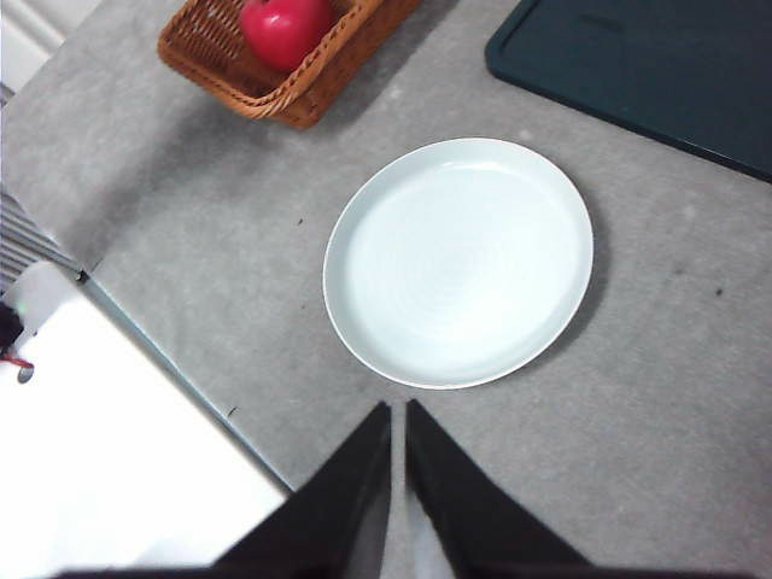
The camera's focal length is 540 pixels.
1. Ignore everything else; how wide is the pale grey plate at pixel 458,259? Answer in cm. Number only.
18.4
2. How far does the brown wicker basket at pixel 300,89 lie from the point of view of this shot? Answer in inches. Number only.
16.5
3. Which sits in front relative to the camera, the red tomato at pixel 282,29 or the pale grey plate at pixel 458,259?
pale grey plate
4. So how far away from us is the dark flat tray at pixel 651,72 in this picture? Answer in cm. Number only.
38.3
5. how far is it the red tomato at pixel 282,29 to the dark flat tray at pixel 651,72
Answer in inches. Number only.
11.4
